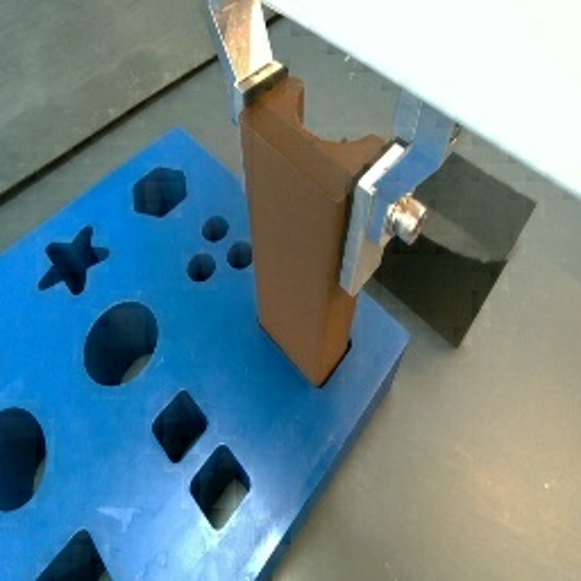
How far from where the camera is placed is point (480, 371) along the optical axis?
0.825 feet

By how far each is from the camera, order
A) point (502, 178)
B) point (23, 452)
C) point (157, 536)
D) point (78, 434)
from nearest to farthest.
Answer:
point (157, 536)
point (78, 434)
point (23, 452)
point (502, 178)

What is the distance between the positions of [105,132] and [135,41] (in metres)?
0.08

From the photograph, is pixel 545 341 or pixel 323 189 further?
pixel 545 341

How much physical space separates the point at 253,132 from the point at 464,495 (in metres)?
0.20

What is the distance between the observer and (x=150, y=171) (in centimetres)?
28.1

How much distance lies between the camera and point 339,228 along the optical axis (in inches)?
4.84

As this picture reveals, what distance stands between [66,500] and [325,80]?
1.284 ft

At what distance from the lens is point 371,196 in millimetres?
113

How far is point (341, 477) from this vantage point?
0.726 ft

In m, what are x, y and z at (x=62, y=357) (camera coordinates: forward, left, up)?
(0.206, 0.129, -0.028)

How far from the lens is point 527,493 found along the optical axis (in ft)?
0.70

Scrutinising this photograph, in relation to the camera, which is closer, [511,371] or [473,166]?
[511,371]

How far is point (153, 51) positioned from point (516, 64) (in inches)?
16.64

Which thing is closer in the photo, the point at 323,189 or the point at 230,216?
the point at 323,189

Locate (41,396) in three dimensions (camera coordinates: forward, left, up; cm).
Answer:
(19.5, 13.4, -4.3)

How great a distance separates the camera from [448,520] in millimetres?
209

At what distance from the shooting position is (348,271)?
0.14m

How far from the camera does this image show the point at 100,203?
0.26 meters

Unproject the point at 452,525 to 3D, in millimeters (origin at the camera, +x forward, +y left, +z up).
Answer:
(208, -100, -103)

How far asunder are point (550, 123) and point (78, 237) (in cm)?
27.0

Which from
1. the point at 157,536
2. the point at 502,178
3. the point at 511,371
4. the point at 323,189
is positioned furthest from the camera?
the point at 502,178

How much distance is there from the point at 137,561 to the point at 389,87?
0.41 meters
